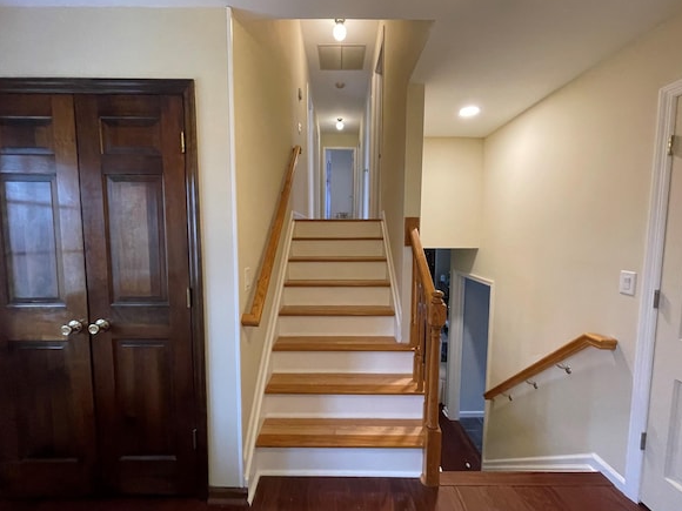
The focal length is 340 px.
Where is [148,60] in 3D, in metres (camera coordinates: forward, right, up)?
(1.44, -0.82, 0.83)

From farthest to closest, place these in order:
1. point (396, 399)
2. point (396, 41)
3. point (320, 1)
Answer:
point (396, 41) > point (396, 399) > point (320, 1)

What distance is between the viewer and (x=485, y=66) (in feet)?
6.53

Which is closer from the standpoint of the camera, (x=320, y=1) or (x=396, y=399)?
(x=320, y=1)

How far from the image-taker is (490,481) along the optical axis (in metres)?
1.78

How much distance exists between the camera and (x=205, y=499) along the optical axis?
161 centimetres

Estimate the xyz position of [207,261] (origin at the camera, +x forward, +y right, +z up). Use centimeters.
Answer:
(152, -61, -3)

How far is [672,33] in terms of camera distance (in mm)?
1529

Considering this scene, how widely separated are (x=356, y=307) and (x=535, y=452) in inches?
68.3

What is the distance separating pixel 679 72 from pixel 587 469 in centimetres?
214

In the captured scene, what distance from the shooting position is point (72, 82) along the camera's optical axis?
1419 mm

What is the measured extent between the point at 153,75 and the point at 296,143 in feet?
7.48

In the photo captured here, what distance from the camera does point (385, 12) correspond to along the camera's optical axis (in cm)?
146

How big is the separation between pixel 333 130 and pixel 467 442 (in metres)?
6.52

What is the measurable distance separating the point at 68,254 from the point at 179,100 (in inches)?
33.3

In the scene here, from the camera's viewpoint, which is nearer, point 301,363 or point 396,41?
point 301,363

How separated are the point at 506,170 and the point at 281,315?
246 centimetres

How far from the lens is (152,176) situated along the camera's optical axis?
1.48 m

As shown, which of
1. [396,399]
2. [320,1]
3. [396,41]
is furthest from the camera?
[396,41]

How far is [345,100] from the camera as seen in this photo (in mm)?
5892

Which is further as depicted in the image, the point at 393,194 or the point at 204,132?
the point at 393,194

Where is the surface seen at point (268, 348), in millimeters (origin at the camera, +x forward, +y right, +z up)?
(2134, -461, -591)

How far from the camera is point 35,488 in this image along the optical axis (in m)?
1.59
